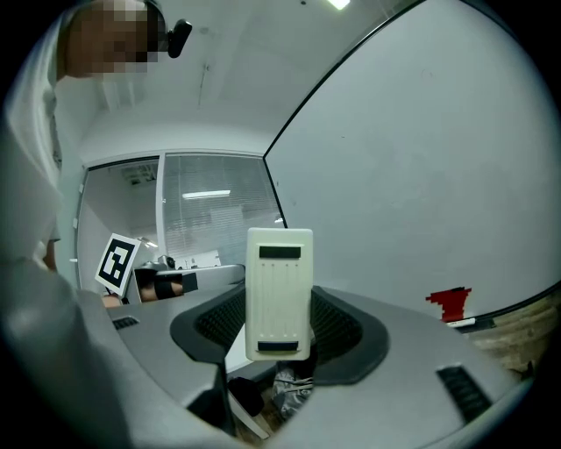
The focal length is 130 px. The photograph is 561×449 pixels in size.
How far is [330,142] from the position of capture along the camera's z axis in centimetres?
39.3

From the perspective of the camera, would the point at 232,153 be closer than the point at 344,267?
No

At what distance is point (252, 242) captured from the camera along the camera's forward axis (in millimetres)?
96

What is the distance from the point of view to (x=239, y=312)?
0.261ft

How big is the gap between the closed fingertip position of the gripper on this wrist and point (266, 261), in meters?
0.03

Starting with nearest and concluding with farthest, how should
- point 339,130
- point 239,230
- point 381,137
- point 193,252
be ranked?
point 381,137 → point 339,130 → point 193,252 → point 239,230

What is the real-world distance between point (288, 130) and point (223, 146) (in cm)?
119.2

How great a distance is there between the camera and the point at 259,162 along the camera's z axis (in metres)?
1.59

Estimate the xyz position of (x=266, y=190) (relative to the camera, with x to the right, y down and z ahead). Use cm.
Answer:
(-15.7, -37.9, 152.7)

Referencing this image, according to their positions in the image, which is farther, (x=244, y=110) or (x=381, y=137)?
(x=244, y=110)

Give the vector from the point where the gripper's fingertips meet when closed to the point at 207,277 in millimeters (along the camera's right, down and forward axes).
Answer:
(-74, 8, 24)

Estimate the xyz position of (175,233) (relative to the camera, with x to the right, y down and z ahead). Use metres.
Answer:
(-0.859, 0.088, 0.923)

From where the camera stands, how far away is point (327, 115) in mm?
373

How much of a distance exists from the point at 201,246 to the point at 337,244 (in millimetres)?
1053

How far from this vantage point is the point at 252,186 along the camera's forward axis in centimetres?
144.4

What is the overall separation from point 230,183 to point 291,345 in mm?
1433

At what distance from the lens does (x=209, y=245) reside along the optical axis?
3.458 feet

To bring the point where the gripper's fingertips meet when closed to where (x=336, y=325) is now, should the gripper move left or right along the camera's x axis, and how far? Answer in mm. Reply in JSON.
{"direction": "right", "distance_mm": 37}

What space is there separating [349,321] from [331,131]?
50.4cm

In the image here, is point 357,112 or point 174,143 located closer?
point 357,112

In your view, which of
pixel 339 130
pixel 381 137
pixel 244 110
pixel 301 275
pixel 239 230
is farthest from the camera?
pixel 244 110

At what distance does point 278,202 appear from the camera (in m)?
0.67

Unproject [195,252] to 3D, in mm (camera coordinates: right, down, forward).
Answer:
(-706, 242, 976)

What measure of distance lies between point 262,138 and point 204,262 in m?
1.74

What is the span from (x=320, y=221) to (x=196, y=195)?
44.84 inches

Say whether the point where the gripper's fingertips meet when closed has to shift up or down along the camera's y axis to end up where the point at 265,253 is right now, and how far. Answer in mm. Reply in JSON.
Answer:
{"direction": "up", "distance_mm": 31}

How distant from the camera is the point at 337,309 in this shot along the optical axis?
0.192ft
